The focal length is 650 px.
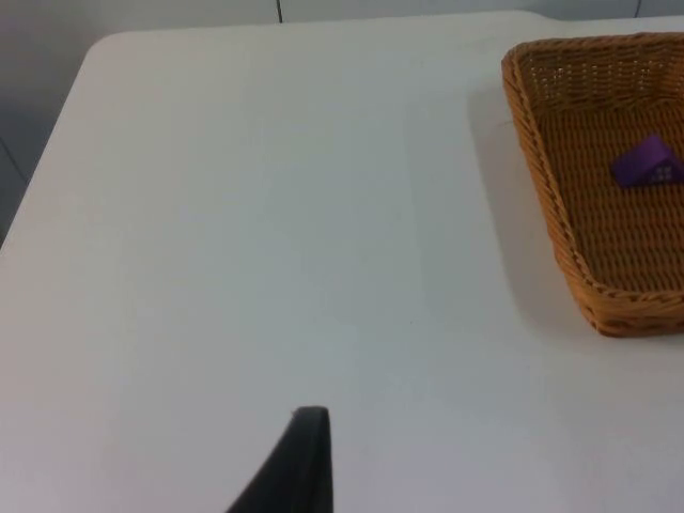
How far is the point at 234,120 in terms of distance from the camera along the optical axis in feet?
2.16

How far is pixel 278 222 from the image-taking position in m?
0.56

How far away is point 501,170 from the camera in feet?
1.92

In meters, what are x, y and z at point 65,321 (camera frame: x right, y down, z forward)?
(-0.214, 0.040, 0.503)

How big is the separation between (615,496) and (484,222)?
23.5 cm

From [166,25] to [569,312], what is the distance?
597 mm

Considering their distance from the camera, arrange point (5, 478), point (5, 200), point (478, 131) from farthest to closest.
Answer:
point (5, 200) > point (478, 131) > point (5, 478)

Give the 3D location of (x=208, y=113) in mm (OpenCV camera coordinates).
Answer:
(-139, -157, 668)

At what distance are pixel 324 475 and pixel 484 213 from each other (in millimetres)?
442

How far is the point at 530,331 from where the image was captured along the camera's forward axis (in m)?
0.47

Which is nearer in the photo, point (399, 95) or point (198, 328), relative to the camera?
point (198, 328)

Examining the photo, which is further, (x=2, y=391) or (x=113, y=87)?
(x=113, y=87)

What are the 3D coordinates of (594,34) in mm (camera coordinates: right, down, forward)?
(272, -256, 725)

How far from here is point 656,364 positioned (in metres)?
0.45

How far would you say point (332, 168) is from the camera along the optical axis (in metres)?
0.60

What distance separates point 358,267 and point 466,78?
279 mm

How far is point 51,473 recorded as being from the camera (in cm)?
42.3

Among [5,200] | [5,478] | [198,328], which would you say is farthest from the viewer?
[5,200]

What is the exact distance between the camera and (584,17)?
30.52 inches

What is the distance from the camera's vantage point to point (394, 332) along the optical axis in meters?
0.48

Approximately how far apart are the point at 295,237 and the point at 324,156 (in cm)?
10.6

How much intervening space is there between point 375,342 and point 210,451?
0.14 m
